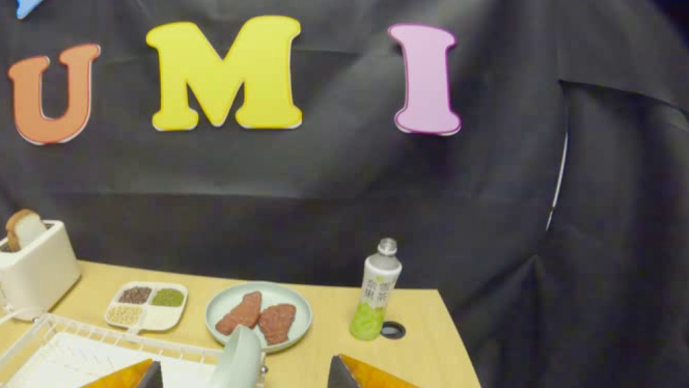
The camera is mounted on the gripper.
Give the depth of the white toaster relative to the camera. Answer in a sentence. The depth is 407 millimeters.
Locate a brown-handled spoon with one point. No brown-handled spoon in view, so I can't say.
For this image, is the surface at column 357, row 176 less than 1000 millimeters away from the camera? Answer yes or no. Yes.
Compute the depth of the green drink bottle in camera coordinates. Answer in a sentence. Its depth is about 543 millimeters.
